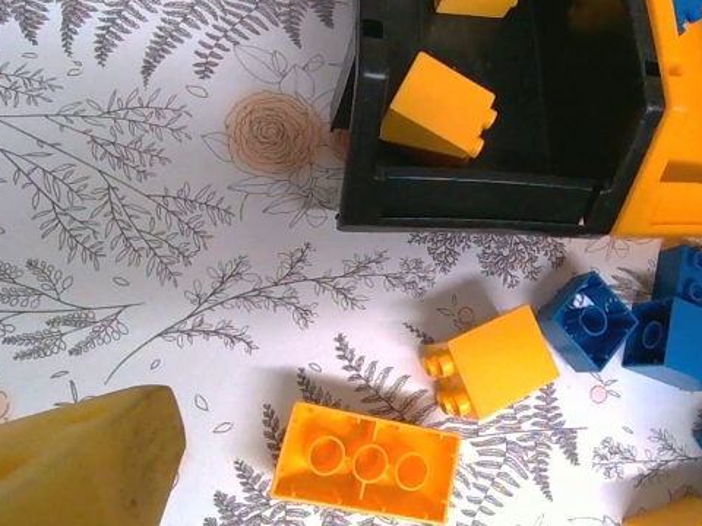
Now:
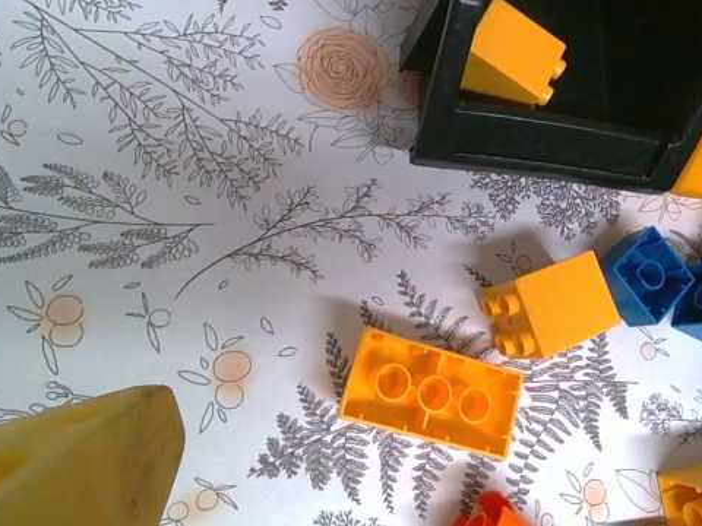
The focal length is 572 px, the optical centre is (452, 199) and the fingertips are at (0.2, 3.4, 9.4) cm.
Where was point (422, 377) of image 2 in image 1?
[356, 447]
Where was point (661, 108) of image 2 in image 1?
[600, 150]
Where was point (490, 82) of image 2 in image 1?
[417, 141]
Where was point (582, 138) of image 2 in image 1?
[511, 191]
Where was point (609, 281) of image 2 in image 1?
[546, 332]
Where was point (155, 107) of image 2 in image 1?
[80, 189]
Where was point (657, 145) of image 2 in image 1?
[590, 192]
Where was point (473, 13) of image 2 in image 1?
[379, 86]
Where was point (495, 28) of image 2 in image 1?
[418, 86]
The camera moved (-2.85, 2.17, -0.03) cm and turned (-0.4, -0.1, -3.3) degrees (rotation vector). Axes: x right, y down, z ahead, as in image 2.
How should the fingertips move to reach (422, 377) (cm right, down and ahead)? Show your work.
In image 1: (356, 447)
Lens distortion: small
With the camera's turn undone = (356, 447) rotated by (0.4, 0.1, 3.3) degrees = (343, 436)
Shift in x = 343 - 422 = -79 px
Pixels from centre = 343 - 452 = -109 px
Depth = (focal length · move right - pixels from centre · move ahead) / shift = (572 · (-2.85) - (-109) · (-0.03)) / (-79) = (-1630.2 - 3.27) / (-79) = -1633.47 / (-79) = 20.7 cm
Right of the camera = (x - centre x) · depth / focal length = (422 - 452) · 20.7 / 572 = -1.1 cm
Down from the camera = (y - centre y) · depth / focal length = (377 - 199) · 20.7 / 572 = 6.4 cm
From the fingertips = (right, down, depth) - fingertips = (-1.1, 6.4, 20.7) - (0.2, 3.4, 9.4) = (-1.3, 3.0, 11.3) cm
Between the fingers? no
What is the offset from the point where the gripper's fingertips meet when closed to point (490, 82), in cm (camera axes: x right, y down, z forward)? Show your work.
In image 1: (417, 141)
Lens distortion: small
With the camera's turn undone = (417, 141) rotated by (0.4, 0.1, 3.3) degrees = (421, 135)
Shift in x = 421 - 490 = -69 px
Pixels from centre = 421 - 452 = -31 px
Depth = (focal length · move right - pixels from centre · move ahead) / shift = (572 · (-2.85) - (-31) · (-0.03)) / (-69) = (-1630.2 - 0.93) / (-69) = -1631.13 / (-69) = 23.6 cm
Right of the camera = (x - centre x) · depth / focal length = (490 - 452) · 23.6 / 572 = 1.6 cm
Down from the camera = (y - centre y) · depth / focal length = (82 - 199) · 23.6 / 572 = -4.8 cm
From the fingertips = (right, down, depth) - fingertips = (1.6, -4.8, 23.6) - (0.2, 3.4, 9.4) = (1.4, -8.2, 14.2) cm
Between the fingers? no
